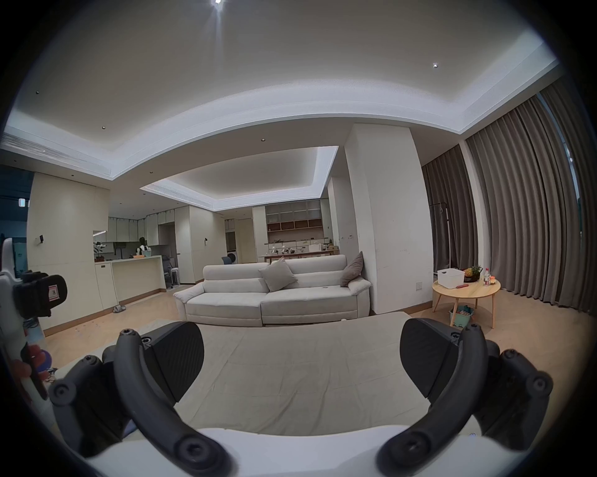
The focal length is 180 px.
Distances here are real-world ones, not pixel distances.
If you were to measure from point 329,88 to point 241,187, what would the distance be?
379.3 cm

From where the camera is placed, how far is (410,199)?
5.736 ft

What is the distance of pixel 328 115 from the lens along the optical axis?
1.666 meters

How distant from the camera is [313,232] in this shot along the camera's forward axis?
19.062 feet

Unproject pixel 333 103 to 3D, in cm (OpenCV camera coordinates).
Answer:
(41.5, -158.5, 165.7)

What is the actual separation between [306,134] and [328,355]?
7.514 feet

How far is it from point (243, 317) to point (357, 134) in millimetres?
2625

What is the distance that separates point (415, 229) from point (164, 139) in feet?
11.282

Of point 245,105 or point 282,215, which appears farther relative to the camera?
point 282,215

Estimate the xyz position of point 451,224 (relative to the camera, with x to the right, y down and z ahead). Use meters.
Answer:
(2.943, -0.268, 2.552)

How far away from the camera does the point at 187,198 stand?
168.97 inches

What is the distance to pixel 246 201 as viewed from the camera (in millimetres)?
5754

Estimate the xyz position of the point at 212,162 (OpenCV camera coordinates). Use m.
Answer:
(-1.343, -1.196, 2.410)

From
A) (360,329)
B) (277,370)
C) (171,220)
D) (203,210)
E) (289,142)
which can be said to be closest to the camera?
(277,370)

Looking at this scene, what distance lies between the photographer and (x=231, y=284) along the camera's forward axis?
2.561 metres

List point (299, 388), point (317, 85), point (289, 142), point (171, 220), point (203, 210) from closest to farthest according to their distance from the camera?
point (299, 388), point (317, 85), point (289, 142), point (171, 220), point (203, 210)

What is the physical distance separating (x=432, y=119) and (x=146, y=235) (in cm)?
803.8

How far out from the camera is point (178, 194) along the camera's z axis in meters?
3.860

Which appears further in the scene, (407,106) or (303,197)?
(303,197)

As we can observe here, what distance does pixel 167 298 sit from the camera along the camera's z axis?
10.379ft

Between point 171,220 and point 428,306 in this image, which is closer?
point 428,306

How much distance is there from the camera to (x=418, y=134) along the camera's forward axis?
1889mm

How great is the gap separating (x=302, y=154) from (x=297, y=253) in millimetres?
2125
